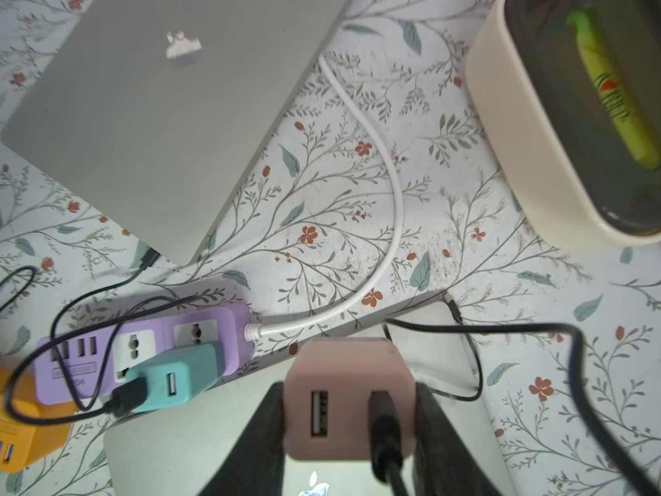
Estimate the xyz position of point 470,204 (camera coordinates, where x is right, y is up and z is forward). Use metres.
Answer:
(0.129, 0.037, 0.244)

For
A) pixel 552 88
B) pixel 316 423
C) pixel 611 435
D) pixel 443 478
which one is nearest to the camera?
pixel 443 478

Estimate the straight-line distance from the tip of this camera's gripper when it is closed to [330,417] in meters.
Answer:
0.015

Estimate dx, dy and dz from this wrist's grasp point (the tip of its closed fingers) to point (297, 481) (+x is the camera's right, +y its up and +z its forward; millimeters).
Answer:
(-33, -125, 131)

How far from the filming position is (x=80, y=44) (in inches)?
10.73

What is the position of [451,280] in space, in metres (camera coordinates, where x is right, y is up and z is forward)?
(0.109, -0.027, 0.242)

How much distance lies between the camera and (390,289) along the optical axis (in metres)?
0.246

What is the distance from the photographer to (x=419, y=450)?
0.266 feet

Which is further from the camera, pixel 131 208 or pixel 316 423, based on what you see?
pixel 131 208

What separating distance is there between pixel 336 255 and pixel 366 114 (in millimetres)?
128

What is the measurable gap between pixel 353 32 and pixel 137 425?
37.9 cm

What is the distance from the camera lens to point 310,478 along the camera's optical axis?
0.226 m

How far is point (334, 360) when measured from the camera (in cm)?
8.9

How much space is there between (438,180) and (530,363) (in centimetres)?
17.0

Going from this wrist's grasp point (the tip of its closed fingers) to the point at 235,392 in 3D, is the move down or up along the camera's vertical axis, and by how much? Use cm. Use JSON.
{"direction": "down", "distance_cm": 6.2}

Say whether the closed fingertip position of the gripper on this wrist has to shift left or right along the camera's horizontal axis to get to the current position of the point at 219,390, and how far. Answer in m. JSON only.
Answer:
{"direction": "left", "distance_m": 0.099}

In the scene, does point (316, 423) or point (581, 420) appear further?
point (581, 420)

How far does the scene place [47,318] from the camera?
271 millimetres

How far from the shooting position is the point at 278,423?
82mm

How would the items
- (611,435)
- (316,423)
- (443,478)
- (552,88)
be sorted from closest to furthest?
(443,478) → (316,423) → (552,88) → (611,435)

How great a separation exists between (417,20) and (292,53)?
0.127 m

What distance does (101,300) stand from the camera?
26.8cm

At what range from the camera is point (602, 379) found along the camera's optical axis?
224 millimetres

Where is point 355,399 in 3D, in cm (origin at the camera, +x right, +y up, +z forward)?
(0.8, -4.2, 8.3)

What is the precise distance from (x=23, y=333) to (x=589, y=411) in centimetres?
50.3

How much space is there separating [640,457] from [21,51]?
2.191ft

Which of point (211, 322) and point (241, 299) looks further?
point (241, 299)
